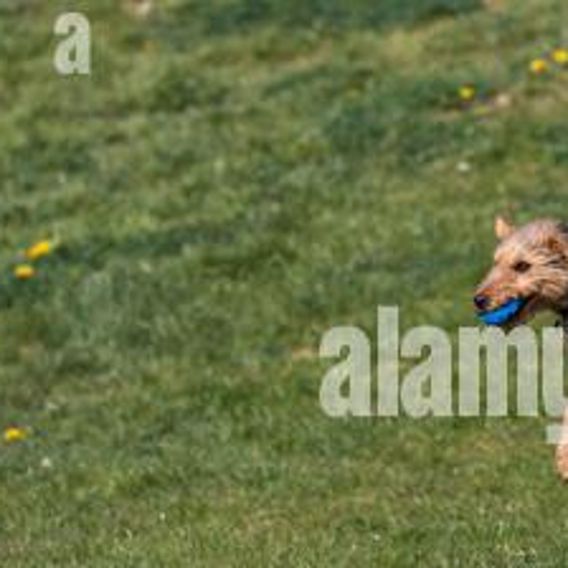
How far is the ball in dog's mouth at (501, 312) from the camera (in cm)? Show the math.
Endpoints: (479, 321), (525, 302)
Real span: about 24.8 cm
Span in the image = sqrt((525 - 479)^2 + (321 - 302)^2) = 50 px
Focal length: about 4010 px
Depth = focal length * real span / span in the image = 4010 * 24.8 / 50 = 1989.0 cm
